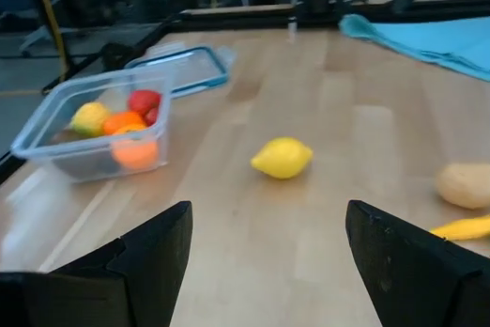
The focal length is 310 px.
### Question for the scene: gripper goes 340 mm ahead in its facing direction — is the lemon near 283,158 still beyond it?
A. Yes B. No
B

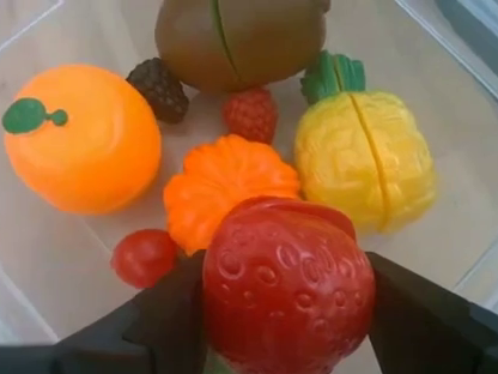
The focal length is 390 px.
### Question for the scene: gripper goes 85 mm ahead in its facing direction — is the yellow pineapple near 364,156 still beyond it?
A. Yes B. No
B

